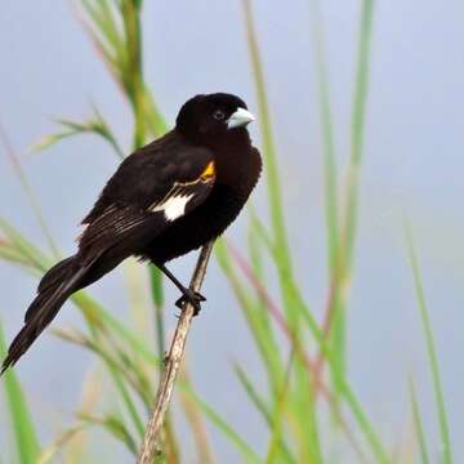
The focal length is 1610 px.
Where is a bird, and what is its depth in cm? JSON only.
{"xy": [157, 206], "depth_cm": 68.5}
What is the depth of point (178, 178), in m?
0.693
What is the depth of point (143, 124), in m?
0.697
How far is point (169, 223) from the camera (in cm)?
68.3
